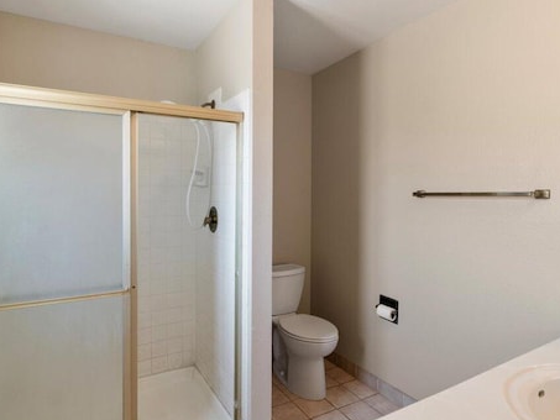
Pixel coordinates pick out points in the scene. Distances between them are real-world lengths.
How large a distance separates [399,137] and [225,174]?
112 cm

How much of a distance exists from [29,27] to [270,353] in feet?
7.76

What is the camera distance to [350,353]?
8.52 feet

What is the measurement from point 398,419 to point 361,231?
67.5 inches

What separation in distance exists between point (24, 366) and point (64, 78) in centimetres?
167

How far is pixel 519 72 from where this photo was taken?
5.26 ft

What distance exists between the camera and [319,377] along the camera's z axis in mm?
2273

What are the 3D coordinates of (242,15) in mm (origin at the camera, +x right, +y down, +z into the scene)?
(-198, -1030, 1782)

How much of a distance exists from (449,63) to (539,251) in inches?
41.8

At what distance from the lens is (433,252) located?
200cm

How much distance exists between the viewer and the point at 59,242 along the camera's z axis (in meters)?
1.43

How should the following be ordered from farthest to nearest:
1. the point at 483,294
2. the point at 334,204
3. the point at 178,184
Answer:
the point at 334,204 → the point at 178,184 → the point at 483,294

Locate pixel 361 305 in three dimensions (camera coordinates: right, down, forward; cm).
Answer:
(58, 68, 249)

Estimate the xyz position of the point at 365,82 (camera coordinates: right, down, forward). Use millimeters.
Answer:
(598, -903, 2415)

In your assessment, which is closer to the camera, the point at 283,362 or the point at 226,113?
the point at 226,113

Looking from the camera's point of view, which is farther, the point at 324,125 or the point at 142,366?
the point at 324,125

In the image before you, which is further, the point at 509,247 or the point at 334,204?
the point at 334,204

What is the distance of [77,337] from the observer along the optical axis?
4.85 feet

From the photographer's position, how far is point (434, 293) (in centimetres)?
200

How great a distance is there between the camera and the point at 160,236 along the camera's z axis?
2.25 meters

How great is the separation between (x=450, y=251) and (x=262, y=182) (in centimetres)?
110

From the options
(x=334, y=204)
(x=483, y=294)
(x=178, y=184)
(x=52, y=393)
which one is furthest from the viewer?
(x=334, y=204)

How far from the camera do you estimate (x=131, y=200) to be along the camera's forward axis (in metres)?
1.56
